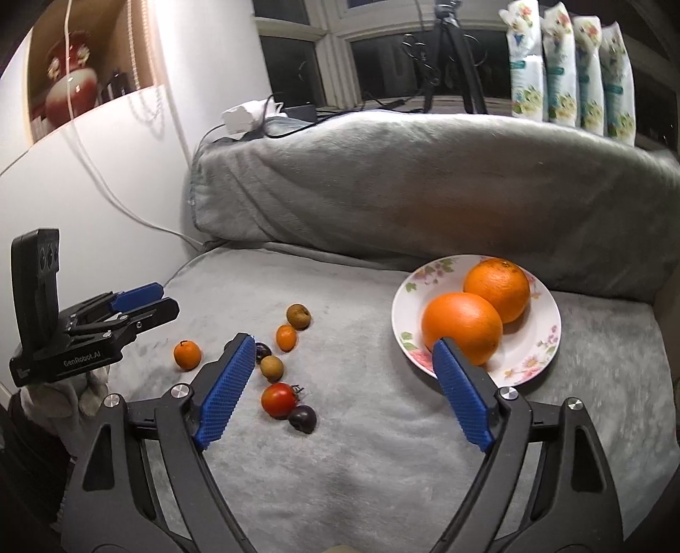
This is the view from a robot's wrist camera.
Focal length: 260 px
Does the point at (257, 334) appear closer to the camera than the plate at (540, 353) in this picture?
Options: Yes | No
No

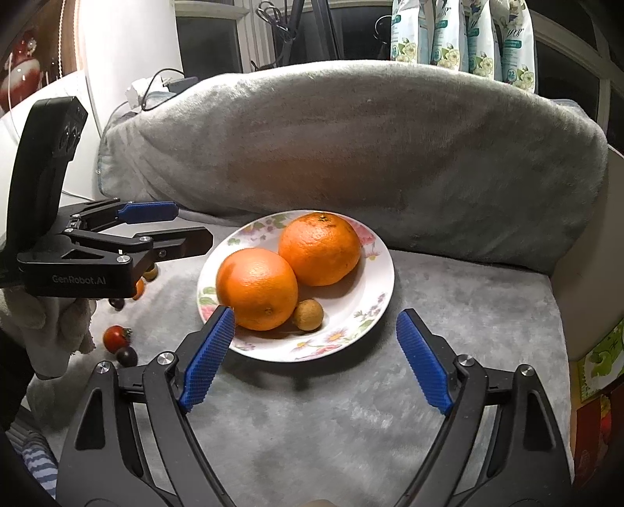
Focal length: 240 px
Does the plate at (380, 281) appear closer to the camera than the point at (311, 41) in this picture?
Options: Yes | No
Yes

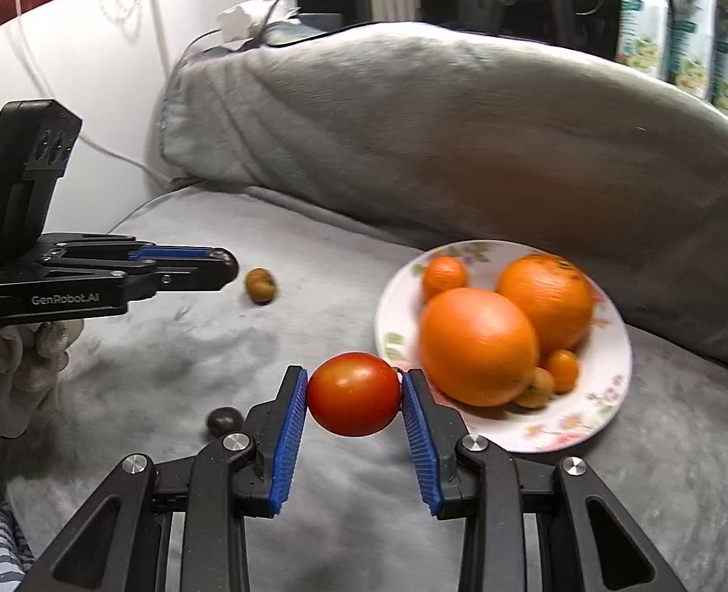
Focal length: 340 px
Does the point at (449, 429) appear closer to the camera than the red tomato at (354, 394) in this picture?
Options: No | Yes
Yes

